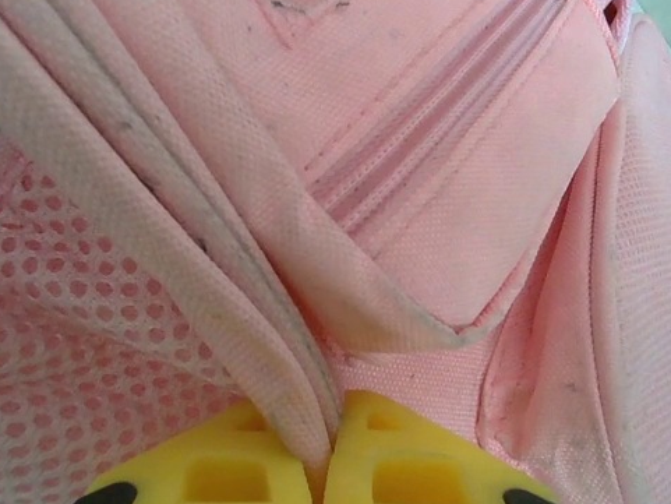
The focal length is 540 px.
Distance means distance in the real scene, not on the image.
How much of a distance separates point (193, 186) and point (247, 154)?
1.2 centimetres

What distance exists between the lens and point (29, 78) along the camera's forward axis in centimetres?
6.3

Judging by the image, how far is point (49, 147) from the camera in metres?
0.066

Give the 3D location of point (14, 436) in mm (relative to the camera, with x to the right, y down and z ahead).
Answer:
(-51, 29, 83)

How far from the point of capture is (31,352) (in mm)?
84

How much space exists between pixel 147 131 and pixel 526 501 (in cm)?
6.5

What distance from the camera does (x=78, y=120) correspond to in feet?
0.218

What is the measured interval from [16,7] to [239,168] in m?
0.035

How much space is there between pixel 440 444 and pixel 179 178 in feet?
0.166

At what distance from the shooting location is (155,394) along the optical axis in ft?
0.301

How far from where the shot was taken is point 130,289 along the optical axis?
85mm

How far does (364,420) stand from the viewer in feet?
0.264

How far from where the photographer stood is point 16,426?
83 millimetres

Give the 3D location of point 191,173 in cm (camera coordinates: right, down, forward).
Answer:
(-2.0, -1.1, 7.5)

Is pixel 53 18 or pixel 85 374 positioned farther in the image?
pixel 85 374

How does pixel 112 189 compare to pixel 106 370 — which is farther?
pixel 106 370

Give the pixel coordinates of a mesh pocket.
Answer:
(38,331)
